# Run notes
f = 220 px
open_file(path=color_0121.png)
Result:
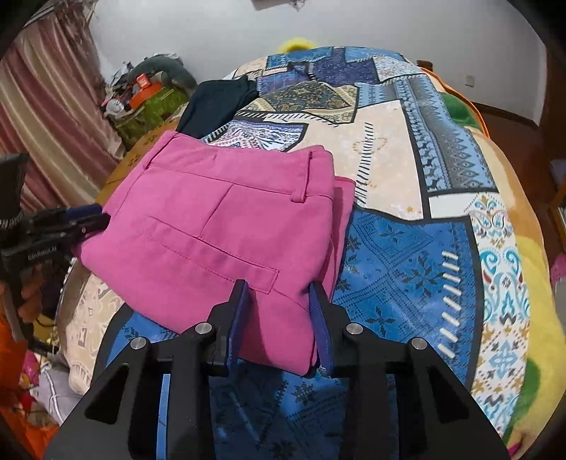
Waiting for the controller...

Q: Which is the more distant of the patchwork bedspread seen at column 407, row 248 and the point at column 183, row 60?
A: From the camera's viewpoint, the farther of the patchwork bedspread seen at column 407, row 248 and the point at column 183, row 60 is the point at column 183, row 60.
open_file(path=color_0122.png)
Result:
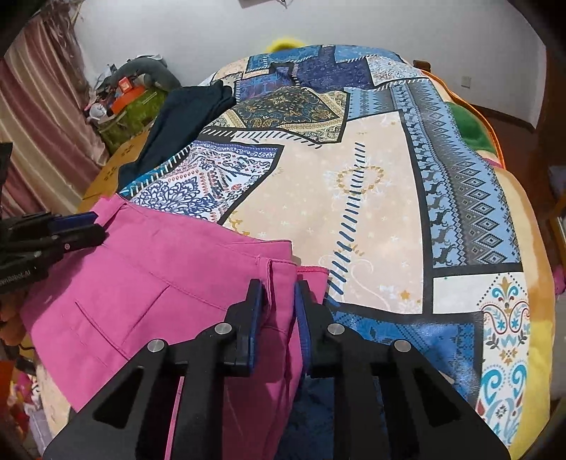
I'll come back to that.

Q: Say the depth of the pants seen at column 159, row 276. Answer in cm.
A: The distance from the camera to the pants seen at column 159, row 276 is 12.5 cm.
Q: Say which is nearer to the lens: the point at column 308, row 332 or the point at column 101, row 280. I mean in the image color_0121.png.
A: The point at column 308, row 332 and the point at column 101, row 280 differ in depth, and the closer of them is the point at column 308, row 332.
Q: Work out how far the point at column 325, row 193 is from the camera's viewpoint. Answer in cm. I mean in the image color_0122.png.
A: The camera depth at the point at column 325, row 193 is 21.5 cm.
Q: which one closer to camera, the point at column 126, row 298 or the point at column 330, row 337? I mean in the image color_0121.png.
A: Between the point at column 126, row 298 and the point at column 330, row 337, the lens is nearest to the point at column 330, row 337.
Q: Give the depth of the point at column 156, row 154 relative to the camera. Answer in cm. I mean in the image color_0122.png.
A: The distance between the lens and the point at column 156, row 154 is 37.4 cm.
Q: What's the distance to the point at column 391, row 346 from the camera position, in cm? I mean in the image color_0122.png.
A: The point at column 391, row 346 appears at a camera distance of 6.4 cm.
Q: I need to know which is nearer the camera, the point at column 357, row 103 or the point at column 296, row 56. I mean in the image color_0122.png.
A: The point at column 357, row 103 and the point at column 296, row 56 differ in depth, and the closer of them is the point at column 357, row 103.
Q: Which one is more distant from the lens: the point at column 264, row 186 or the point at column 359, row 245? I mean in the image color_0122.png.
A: Of the point at column 264, row 186 and the point at column 359, row 245, the camera is farther from the point at column 264, row 186.
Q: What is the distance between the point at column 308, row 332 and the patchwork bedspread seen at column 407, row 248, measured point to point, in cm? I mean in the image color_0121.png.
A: The 3D distance between the point at column 308, row 332 and the patchwork bedspread seen at column 407, row 248 comes to 9.9 cm.
